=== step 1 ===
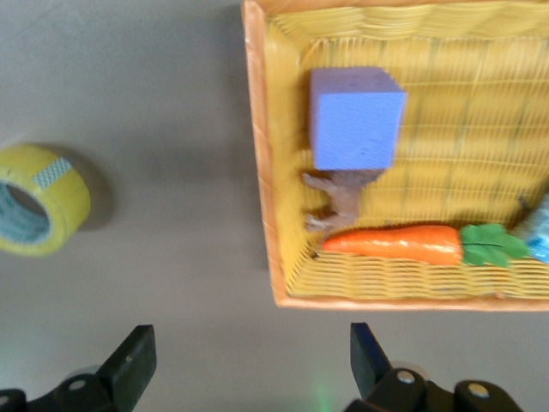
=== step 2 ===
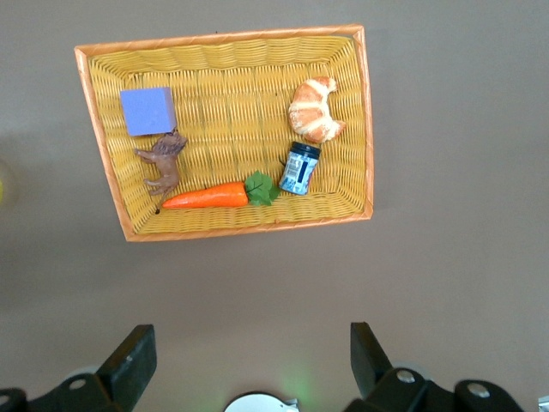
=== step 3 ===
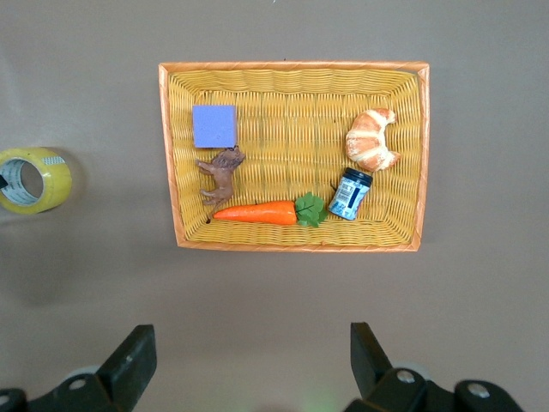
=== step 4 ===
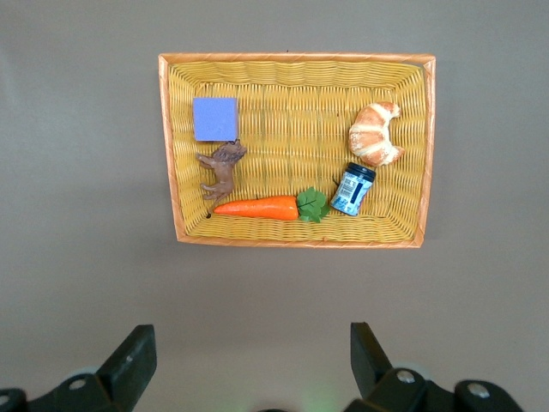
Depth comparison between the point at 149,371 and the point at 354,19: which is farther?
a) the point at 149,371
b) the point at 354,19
b) the point at 354,19
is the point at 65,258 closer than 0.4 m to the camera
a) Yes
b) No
b) No
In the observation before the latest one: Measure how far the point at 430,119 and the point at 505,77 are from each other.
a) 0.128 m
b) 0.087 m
a) 0.128 m
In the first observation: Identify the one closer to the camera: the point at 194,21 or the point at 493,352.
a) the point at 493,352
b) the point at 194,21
b) the point at 194,21
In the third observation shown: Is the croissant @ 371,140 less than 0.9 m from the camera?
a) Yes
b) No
a) Yes
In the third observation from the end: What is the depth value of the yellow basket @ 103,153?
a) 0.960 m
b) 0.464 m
b) 0.464 m
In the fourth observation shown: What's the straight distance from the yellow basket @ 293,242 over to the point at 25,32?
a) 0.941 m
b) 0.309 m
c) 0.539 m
c) 0.539 m
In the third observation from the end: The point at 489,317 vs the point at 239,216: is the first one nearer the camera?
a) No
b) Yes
a) No
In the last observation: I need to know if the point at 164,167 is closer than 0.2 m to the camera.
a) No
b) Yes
a) No
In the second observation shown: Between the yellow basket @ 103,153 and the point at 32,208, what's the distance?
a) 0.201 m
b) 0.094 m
a) 0.201 m
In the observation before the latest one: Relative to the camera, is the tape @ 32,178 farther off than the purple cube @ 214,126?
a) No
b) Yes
b) Yes
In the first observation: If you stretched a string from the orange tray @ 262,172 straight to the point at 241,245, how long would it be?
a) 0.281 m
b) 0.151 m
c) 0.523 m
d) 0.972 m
b) 0.151 m
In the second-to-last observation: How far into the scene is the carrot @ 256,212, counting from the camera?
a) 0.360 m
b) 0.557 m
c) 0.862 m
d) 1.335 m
b) 0.557 m
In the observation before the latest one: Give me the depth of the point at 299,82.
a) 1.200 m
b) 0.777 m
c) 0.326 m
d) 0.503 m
d) 0.503 m
